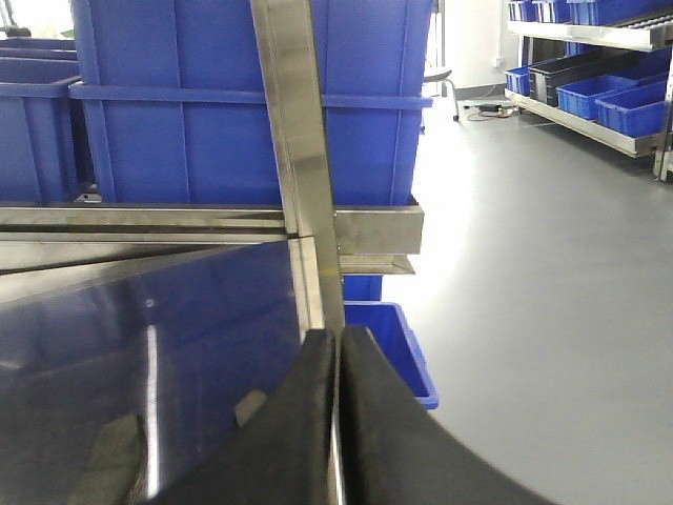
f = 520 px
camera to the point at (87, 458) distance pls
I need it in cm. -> 35.5cm
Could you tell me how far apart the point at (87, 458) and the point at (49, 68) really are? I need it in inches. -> 28.6in
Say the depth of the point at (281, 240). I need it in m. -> 0.680m
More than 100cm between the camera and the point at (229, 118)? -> no
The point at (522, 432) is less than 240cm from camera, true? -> yes
